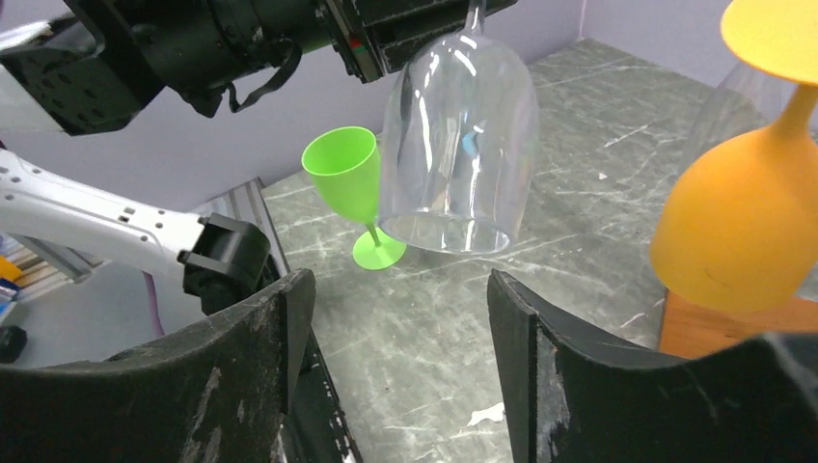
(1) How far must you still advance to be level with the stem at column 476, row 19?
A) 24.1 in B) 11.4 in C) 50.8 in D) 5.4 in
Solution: D) 5.4 in
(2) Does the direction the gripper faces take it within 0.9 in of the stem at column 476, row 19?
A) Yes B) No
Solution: B) No
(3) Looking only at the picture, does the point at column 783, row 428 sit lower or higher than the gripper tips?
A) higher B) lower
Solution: B) lower
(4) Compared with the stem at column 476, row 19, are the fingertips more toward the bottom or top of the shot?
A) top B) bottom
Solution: B) bottom
